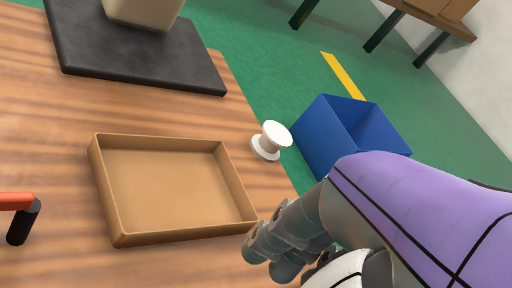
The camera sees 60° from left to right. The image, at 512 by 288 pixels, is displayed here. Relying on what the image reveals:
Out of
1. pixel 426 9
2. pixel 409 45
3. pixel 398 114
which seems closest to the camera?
pixel 398 114

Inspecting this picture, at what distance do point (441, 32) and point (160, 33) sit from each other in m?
5.60

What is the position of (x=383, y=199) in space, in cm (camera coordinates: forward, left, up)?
(9.8, -2.8, -1.2)

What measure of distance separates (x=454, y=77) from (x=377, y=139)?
3.37 meters

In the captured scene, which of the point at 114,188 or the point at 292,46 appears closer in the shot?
the point at 114,188

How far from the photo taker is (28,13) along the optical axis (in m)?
1.01

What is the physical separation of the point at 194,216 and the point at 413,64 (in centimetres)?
538.8

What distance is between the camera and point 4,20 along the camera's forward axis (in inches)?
37.52

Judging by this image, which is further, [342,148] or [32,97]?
[342,148]

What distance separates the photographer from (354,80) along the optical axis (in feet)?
13.55

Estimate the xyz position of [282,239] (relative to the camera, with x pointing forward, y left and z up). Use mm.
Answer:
(178, -11, -39)

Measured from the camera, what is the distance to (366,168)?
4.57 inches

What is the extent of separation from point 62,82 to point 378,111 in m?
2.46

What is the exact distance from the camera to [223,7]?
3.58m

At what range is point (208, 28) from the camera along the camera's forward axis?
10.451 ft

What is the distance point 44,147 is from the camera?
31.31 inches

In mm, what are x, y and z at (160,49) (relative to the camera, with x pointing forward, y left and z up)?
(1160, 251, 249)

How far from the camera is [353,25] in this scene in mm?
5348

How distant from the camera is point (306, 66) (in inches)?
146.40

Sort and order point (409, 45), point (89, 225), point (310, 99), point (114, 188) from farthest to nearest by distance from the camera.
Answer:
point (409, 45) → point (310, 99) → point (114, 188) → point (89, 225)

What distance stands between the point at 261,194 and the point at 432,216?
972 mm

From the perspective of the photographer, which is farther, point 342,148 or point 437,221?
point 342,148

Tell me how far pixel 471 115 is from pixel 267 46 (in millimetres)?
3370
